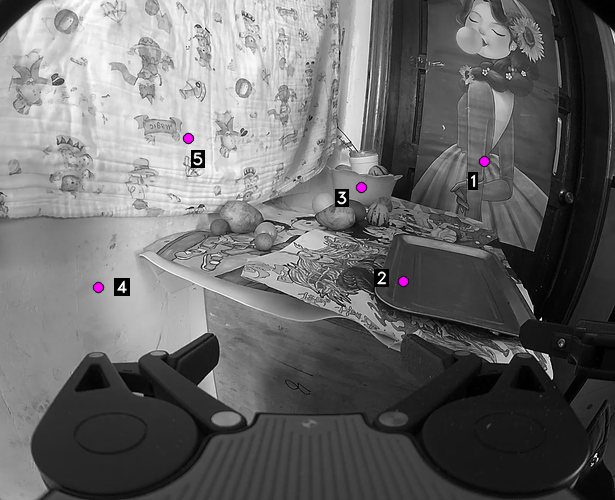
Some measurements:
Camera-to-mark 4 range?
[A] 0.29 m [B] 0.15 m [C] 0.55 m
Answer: [A] 0.29 m
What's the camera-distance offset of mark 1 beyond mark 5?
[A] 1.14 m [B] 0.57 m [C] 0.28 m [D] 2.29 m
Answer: [B] 0.57 m
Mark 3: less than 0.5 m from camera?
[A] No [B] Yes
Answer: [A] No
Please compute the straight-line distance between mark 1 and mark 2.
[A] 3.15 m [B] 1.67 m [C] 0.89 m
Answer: [C] 0.89 m
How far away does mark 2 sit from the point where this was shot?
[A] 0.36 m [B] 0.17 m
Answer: [A] 0.36 m
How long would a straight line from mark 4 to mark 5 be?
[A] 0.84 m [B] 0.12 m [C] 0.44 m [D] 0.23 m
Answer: [D] 0.23 m
